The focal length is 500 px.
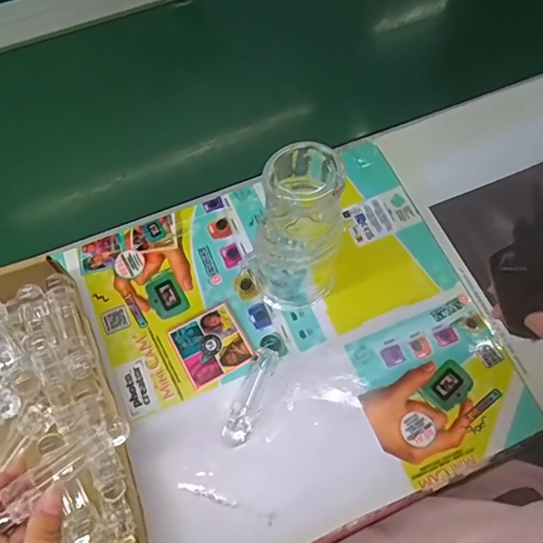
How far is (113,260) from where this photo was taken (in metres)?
0.486

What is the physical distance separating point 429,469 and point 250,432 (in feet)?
0.499

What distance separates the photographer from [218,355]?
0.452 meters

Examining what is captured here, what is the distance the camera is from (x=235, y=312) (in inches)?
18.44

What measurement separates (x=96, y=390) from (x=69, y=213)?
0.705 meters

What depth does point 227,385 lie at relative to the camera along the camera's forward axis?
437 millimetres

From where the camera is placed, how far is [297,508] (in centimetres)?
40.1

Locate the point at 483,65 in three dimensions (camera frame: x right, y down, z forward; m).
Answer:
(0.440, -0.428, 1.031)

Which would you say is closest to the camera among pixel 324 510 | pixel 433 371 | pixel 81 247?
pixel 324 510

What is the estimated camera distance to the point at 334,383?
0.439 meters

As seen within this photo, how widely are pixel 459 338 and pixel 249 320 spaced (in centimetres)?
19.4

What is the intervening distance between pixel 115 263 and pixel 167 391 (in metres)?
0.137

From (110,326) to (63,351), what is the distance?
2.09 inches

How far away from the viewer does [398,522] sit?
42.0 centimetres

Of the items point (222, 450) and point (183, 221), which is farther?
point (183, 221)

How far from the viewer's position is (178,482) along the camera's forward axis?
407 millimetres

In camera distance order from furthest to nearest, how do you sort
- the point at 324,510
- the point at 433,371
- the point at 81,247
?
the point at 81,247, the point at 433,371, the point at 324,510

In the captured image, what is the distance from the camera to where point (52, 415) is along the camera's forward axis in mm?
405

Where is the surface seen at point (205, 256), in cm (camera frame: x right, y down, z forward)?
(-6.5, -1.5, 48.9)

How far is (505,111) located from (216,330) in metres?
0.406

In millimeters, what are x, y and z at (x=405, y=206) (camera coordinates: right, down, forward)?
(137, -66, 507)

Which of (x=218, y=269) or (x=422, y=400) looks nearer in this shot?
(x=422, y=400)

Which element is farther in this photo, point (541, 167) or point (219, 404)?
point (541, 167)
